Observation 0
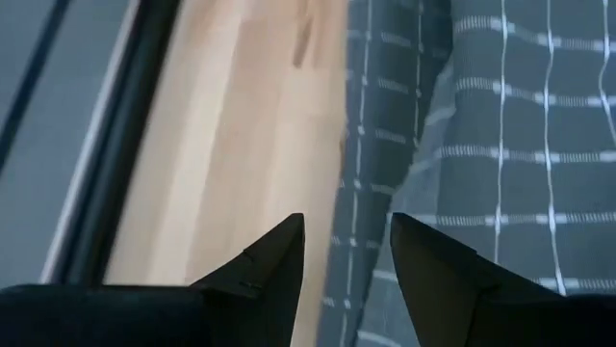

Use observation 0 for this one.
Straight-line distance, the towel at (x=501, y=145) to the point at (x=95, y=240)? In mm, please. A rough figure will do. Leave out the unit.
241
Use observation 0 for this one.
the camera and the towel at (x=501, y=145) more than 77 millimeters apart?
yes
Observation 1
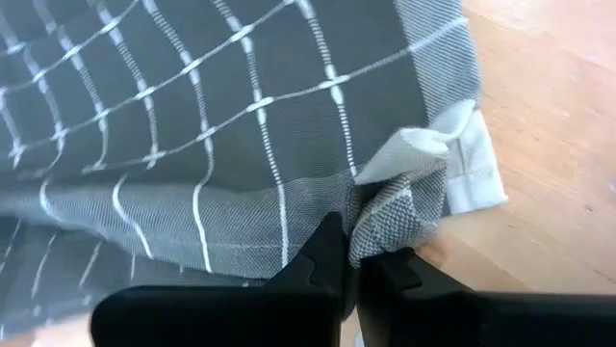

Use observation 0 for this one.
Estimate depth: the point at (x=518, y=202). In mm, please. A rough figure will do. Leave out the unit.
164
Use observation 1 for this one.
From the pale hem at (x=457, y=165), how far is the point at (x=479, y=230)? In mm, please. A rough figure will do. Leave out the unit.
28
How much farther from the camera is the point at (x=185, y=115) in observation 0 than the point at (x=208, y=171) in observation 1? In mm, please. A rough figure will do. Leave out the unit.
56
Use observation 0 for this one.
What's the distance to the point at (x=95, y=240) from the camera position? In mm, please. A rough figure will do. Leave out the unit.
189
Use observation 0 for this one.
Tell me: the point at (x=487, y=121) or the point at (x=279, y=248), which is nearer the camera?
point at (x=279, y=248)
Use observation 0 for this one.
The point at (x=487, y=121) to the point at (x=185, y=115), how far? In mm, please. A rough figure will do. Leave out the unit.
188
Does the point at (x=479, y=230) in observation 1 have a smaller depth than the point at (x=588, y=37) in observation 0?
yes
